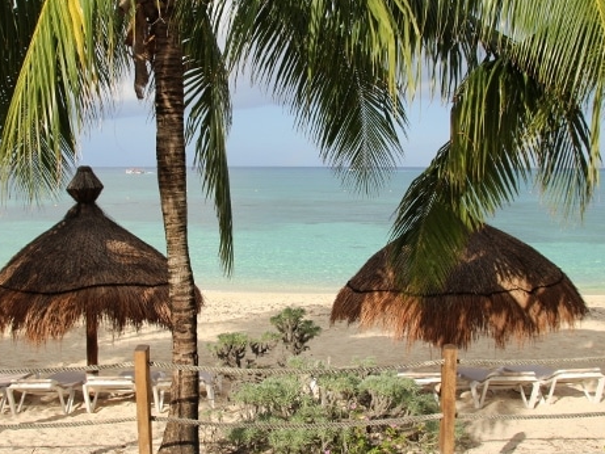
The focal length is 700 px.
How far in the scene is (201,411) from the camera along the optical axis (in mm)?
6194

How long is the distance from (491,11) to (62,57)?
2031mm

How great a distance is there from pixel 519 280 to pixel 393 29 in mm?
3681

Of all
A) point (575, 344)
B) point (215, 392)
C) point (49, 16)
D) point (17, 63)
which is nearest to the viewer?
point (49, 16)

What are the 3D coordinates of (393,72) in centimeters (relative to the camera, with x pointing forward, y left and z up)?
(305, -39, 66)

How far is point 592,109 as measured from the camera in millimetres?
3330

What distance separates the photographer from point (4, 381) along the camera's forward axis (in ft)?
22.1

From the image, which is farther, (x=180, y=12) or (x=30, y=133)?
(x=180, y=12)

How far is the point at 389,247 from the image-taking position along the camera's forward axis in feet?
20.2

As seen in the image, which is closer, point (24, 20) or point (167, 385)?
point (24, 20)

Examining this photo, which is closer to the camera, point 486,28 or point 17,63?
point 486,28

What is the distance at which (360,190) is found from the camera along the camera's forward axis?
18.4 feet

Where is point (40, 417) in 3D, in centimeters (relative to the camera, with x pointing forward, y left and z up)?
(654, 248, -181)

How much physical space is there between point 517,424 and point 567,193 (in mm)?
2807

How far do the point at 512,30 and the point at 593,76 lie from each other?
0.42 m

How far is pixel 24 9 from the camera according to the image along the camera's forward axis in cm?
409

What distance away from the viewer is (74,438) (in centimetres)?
609

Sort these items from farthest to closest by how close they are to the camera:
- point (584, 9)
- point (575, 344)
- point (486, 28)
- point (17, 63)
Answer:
point (575, 344) → point (17, 63) → point (486, 28) → point (584, 9)

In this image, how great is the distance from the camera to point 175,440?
4.34 m

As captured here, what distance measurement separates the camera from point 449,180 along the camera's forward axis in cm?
442

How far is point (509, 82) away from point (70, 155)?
312 centimetres

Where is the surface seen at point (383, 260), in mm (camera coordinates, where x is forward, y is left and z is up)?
(6632, -759, -313)

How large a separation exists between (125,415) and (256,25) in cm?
402
